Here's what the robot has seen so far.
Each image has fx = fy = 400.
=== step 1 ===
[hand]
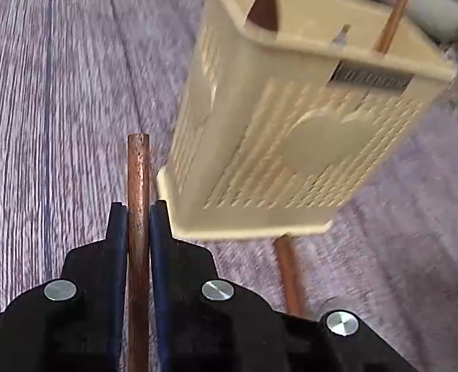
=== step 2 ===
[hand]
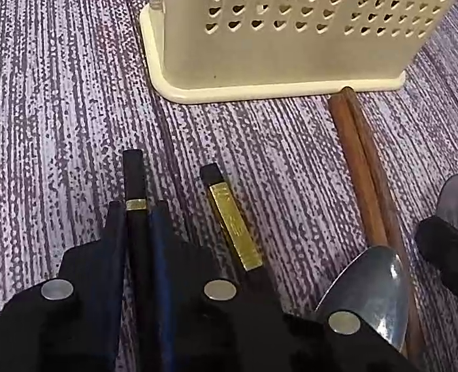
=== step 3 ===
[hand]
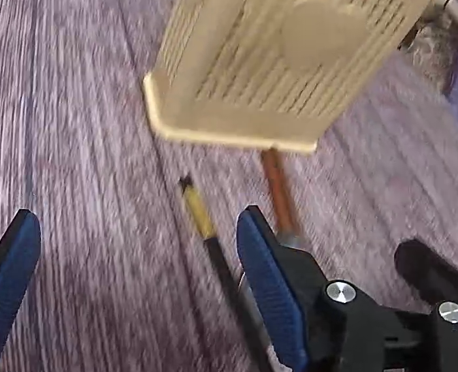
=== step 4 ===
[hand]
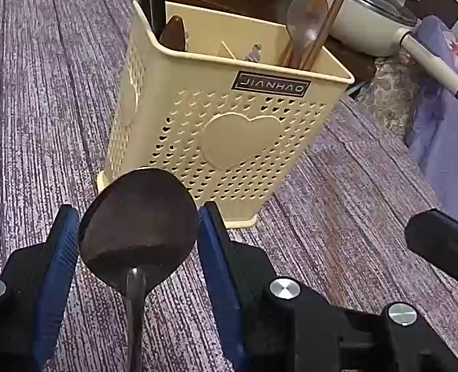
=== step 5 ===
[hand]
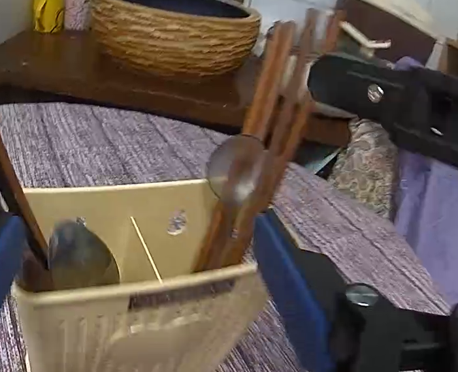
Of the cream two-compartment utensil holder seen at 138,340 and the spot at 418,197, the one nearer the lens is the cream two-compartment utensil holder seen at 138,340.
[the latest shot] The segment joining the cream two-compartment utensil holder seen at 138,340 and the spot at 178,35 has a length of 61.5 centimetres.
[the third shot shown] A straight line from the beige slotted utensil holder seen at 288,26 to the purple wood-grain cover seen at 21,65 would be 17.0 centimetres long.
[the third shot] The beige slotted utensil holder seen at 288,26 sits 19.4 centimetres from the camera.
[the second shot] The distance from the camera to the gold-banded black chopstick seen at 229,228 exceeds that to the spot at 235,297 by 5.3 centimetres.
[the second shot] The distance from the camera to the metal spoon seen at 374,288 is 11.8 centimetres.
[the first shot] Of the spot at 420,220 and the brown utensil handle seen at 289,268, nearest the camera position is the brown utensil handle seen at 289,268.
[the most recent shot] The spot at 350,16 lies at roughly 91.6 centimetres from the camera.
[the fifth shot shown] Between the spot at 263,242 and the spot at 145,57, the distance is 68.3 centimetres.
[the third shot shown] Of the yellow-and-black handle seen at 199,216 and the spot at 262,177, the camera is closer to the yellow-and-black handle seen at 199,216.
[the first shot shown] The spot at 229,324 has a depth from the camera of 7.6 centimetres.
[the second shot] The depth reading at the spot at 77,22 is 16.5 centimetres.
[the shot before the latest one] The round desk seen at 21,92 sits 34.6 centimetres from the camera.
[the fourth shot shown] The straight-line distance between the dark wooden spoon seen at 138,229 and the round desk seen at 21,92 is 30.7 centimetres.
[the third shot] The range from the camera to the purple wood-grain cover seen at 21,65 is 22.6 centimetres.
